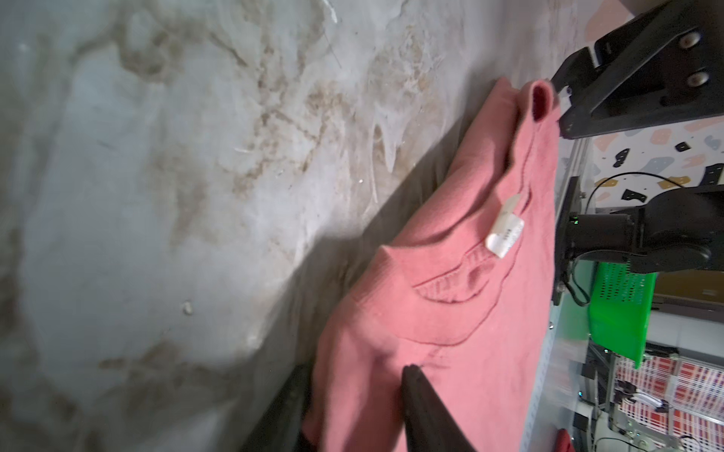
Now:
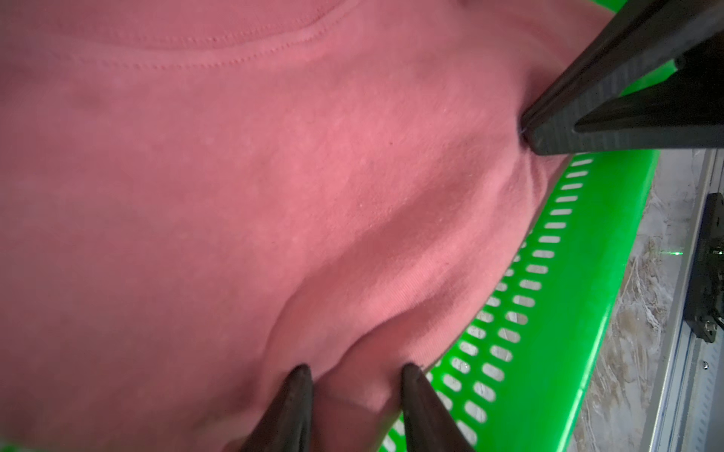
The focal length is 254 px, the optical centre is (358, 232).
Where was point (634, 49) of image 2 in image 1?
moved
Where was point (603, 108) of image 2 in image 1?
moved
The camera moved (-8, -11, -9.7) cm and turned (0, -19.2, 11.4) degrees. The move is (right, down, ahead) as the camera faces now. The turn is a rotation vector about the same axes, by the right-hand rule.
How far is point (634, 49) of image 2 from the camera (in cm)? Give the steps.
Same point in image 1: it moved, so can't triangulate
Estimated depth ≈ 8.0 cm
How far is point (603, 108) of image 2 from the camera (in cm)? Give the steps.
Same point in image 1: it moved, so can't triangulate
Estimated depth ≈ 9.2 cm
